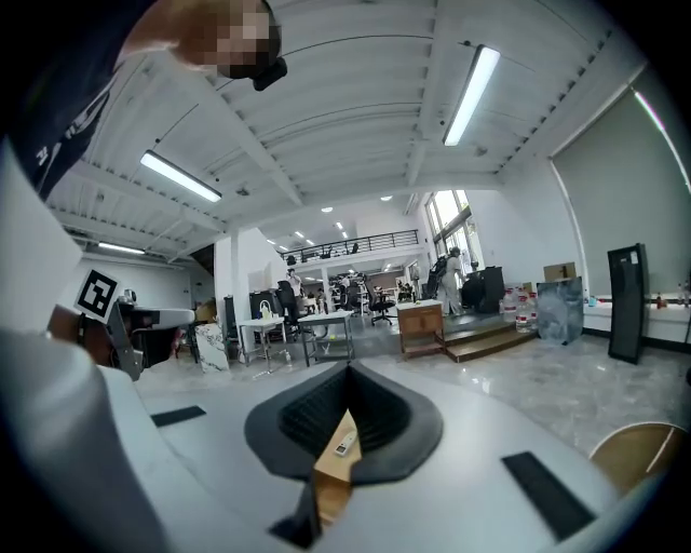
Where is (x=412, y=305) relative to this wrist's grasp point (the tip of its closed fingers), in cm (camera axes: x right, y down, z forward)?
(97.0, 34.2, 217.2)

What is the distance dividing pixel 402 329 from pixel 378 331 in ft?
2.701

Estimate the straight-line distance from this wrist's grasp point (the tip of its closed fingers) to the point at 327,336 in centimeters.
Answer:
252.8

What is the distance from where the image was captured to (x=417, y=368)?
1835mm

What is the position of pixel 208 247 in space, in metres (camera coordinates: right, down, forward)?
(-3.775, -0.829, 3.634)

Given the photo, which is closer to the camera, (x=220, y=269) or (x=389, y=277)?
(x=220, y=269)

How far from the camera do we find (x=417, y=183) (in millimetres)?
2468

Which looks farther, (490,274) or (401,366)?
(490,274)

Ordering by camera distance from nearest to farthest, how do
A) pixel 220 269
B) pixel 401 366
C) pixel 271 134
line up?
pixel 271 134 → pixel 401 366 → pixel 220 269

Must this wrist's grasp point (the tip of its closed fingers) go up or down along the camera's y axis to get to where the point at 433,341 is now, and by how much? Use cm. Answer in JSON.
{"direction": "down", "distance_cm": 94.3}

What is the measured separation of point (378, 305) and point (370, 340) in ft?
3.822

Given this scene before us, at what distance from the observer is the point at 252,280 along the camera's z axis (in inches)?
167.29

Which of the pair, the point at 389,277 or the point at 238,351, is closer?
the point at 238,351

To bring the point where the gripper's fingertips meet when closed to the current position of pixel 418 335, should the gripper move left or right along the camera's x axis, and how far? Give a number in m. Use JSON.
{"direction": "right", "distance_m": 1.141}

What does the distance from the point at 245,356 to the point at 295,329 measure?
3.664 ft

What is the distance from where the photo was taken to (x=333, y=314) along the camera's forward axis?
2.406 metres

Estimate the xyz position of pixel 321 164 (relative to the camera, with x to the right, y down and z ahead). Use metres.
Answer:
(-0.379, -1.653, 2.081)

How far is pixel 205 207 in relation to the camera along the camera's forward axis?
2.356 m

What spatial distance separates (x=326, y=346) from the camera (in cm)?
247.9

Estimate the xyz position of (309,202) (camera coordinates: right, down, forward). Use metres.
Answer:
(-0.682, -1.364, 2.742)

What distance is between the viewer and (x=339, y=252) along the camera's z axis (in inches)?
234.04

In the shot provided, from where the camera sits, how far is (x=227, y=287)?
3431mm

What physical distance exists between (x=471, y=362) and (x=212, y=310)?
4.970 metres

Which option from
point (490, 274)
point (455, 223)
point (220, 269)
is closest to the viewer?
point (490, 274)

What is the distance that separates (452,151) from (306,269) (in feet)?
17.673

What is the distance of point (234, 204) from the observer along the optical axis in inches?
100.36

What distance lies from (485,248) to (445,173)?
86.07 inches
